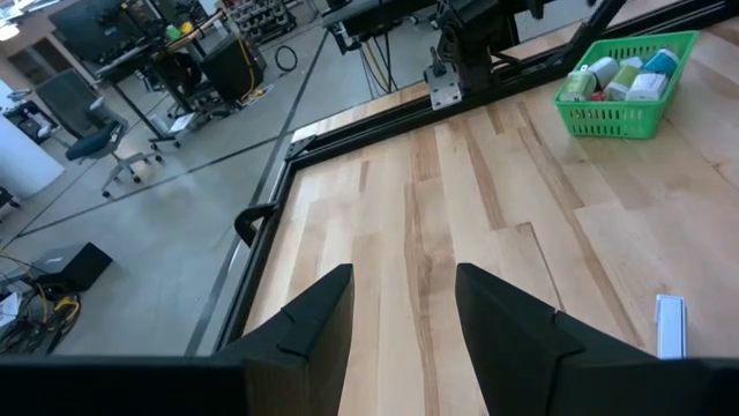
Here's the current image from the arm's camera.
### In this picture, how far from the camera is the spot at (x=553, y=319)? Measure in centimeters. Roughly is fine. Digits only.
7

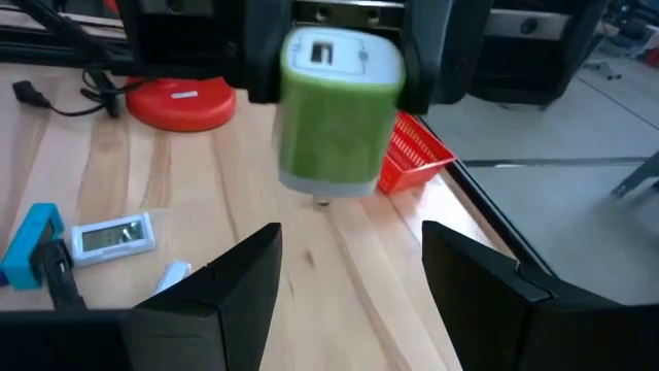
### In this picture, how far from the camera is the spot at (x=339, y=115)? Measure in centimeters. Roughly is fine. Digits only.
7

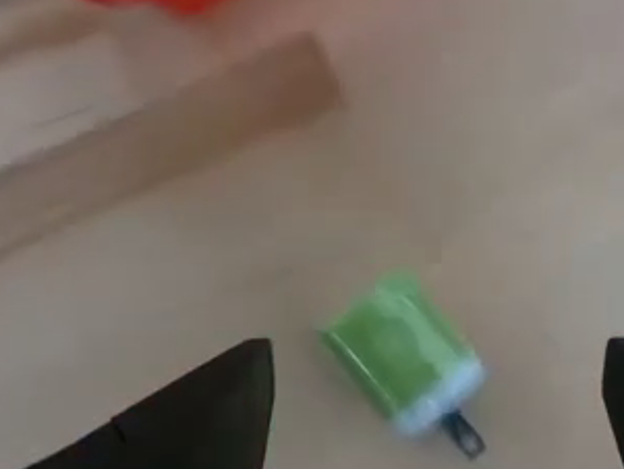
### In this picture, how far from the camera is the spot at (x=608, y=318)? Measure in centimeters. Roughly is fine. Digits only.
19

